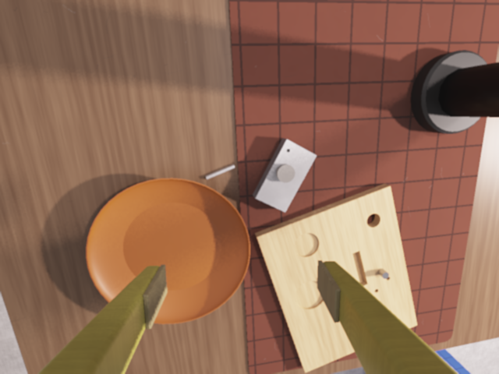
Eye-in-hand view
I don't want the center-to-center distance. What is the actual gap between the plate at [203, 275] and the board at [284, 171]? 2.4 cm.
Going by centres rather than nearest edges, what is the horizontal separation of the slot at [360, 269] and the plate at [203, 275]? 23.2 cm.
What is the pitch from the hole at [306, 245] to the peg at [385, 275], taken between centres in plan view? 11.2 cm.
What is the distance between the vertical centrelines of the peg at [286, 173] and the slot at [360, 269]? 16.6 cm.
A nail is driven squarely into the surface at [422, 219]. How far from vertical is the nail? 0 degrees.
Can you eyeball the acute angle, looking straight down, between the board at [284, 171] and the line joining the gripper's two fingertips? 62 degrees.
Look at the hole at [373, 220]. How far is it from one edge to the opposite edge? 1.8 cm.
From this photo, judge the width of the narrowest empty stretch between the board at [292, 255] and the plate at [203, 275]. 1.3 cm.
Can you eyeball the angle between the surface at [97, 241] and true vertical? 56 degrees.
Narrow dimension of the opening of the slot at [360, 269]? 1.0 cm.
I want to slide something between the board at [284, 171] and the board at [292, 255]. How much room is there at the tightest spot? 1.8 cm.
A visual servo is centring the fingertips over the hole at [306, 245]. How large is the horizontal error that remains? 12.8 cm.
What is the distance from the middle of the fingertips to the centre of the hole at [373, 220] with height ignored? 19.4 cm.
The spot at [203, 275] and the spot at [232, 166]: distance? 13.5 cm.
